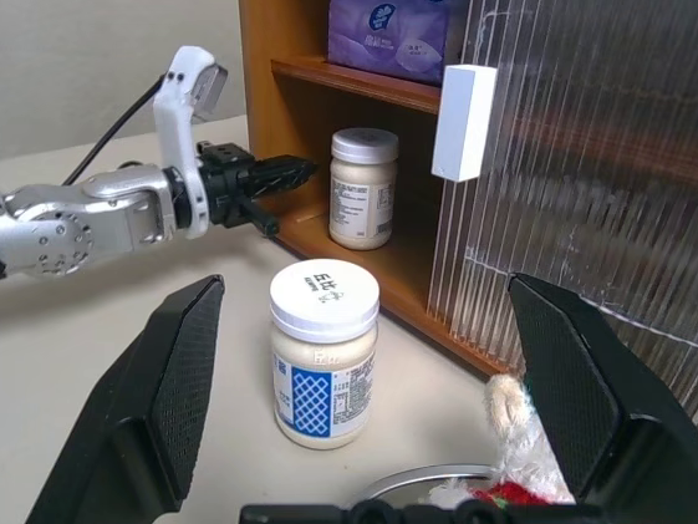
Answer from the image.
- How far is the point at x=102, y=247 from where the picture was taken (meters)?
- 0.30 m
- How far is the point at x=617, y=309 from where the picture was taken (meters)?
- 0.23 m
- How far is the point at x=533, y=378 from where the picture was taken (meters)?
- 0.10 m
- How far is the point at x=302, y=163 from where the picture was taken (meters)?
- 0.38 m
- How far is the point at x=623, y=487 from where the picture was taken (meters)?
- 0.07 m
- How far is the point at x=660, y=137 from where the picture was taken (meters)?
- 0.20 m
